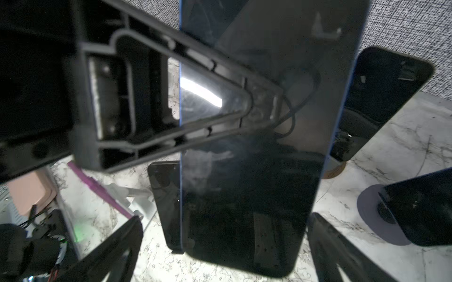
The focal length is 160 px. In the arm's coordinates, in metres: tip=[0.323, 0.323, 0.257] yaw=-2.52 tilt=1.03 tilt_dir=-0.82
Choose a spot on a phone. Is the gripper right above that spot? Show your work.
Phone: pixel (257, 183)
Going straight down, the gripper lands at: (217, 225)
Error right in the image ≈ 0.025 m
Error up in the image ≈ 0.016 m
Image right, in the arm's axes = (cos(yaw), sin(yaw)) = (cos(-2.52), sin(-2.52)) = (-0.813, -0.582)
Image up, in the arm's axes = (-sin(yaw), cos(yaw)) = (0.582, -0.813)
Move = error right × image right + error up × image up = 0.025 × (-0.813, -0.582) + 0.016 × (0.582, -0.813) = (-0.011, -0.028) m
New position = tip + move = (0.323, 0.323) + (-0.011, -0.028) = (0.312, 0.295) m
Length of the move = √((-0.011)² + (-0.028)²) = 0.030 m
Lined up (within 0.02 m)? 0.030 ≥ 0.02, so no
